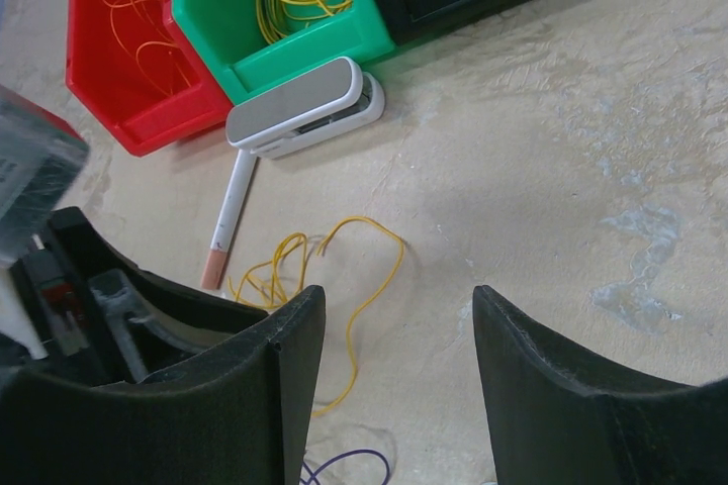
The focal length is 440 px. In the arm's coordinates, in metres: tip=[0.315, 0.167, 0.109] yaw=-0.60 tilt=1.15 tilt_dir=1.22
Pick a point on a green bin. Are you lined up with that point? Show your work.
Green bin: at (250, 65)
Where the gripper would land, going straight down: (488, 308)
Error right in the image ≈ -0.130 m
Error up in the image ≈ 0.153 m
Image right, in the arm's axes = (cos(yaw), sin(yaw)) = (cos(-0.60), sin(-0.60)) = (0.825, -0.565)
Image up, in the arm's axes = (-sin(yaw), cos(yaw)) = (0.565, 0.825)
Move = error right × image right + error up × image up = -0.130 × (0.825, -0.565) + 0.153 × (0.565, 0.825) = (-0.021, 0.200) m
New position = tip + move = (0.315, 0.167) + (-0.021, 0.200) = (0.294, 0.367) m
Length of the move = √((-0.021)² + 0.200²) = 0.201 m
Lined up (within 0.02 m)? 0.201 ≥ 0.02, so no
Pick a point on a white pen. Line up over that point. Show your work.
White pen: at (247, 159)
Where the gripper would land, going straight down: (488, 308)
Error right in the image ≈ -0.171 m
Error up in the image ≈ 0.112 m
Image right, in the arm's axes = (cos(yaw), sin(yaw)) = (cos(-0.60), sin(-0.60)) = (0.825, -0.565)
Image up, in the arm's axes = (-sin(yaw), cos(yaw)) = (0.565, 0.825)
Move = error right × image right + error up × image up = -0.171 × (0.825, -0.565) + 0.112 × (0.565, 0.825) = (-0.078, 0.189) m
New position = tip + move = (0.315, 0.167) + (-0.078, 0.189) = (0.237, 0.356) m
Length of the move = √((-0.078)² + 0.189²) = 0.204 m
Lined up to begin with (within 0.02 m)? 0.204 ≥ 0.02, so no
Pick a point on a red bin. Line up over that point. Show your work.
Red bin: at (140, 78)
Where the gripper would land, going straight down: (488, 308)
Error right in the image ≈ -0.269 m
Error up in the image ≈ 0.191 m
Image right, in the arm's axes = (cos(yaw), sin(yaw)) = (cos(-0.60), sin(-0.60)) = (0.825, -0.565)
Image up, in the arm's axes = (-sin(yaw), cos(yaw)) = (0.565, 0.825)
Move = error right × image right + error up × image up = -0.269 × (0.825, -0.565) + 0.191 × (0.565, 0.825) = (-0.114, 0.310) m
New position = tip + move = (0.315, 0.167) + (-0.114, 0.310) = (0.201, 0.477) m
Length of the move = √((-0.114)² + 0.310²) = 0.330 m
Lined up to begin with (within 0.02 m)? 0.330 ≥ 0.02, so no
